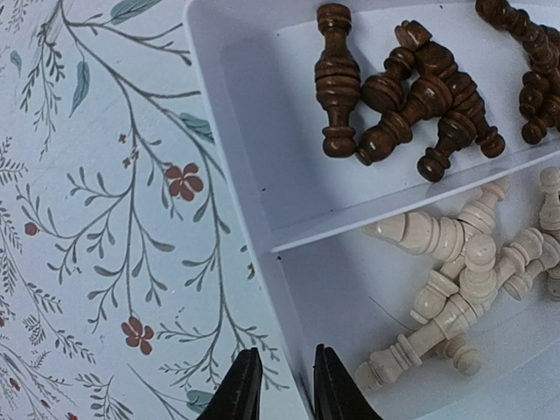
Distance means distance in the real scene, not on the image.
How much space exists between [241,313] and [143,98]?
3.87 inches

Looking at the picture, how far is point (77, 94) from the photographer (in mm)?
111

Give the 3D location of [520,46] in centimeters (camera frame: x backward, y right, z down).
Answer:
(-10.3, 12.3, -8.3)

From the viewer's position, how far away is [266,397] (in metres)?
0.119

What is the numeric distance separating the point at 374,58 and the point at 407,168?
47 millimetres

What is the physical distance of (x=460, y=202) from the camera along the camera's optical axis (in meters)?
0.109

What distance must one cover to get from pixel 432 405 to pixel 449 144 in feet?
0.418

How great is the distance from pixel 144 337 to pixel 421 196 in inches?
5.14

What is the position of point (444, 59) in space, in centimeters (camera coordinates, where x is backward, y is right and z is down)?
(-9.5, 6.4, -5.8)

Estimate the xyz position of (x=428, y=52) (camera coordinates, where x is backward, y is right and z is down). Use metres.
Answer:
(-0.097, 0.058, -0.062)

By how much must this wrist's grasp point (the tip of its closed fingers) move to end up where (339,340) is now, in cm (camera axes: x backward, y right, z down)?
(-2.3, 2.3, 0.4)

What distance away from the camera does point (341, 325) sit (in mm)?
116

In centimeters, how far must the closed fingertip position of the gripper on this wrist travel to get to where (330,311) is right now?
3.0

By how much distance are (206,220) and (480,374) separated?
0.517ft

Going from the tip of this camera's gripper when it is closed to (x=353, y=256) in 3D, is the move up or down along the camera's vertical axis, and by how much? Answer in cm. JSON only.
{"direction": "up", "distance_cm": 3.3}

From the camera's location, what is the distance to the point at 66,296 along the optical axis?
0.118 m

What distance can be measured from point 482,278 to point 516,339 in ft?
0.197

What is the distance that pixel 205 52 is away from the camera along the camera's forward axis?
0.097m

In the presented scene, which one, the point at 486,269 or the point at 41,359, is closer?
the point at 486,269

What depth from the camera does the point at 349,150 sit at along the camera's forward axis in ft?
0.337

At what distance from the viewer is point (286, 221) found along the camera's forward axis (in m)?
0.114

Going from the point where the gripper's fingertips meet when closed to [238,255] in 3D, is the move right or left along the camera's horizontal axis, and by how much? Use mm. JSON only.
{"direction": "left", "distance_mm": 18}

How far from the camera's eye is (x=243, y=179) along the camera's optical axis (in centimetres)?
10.2
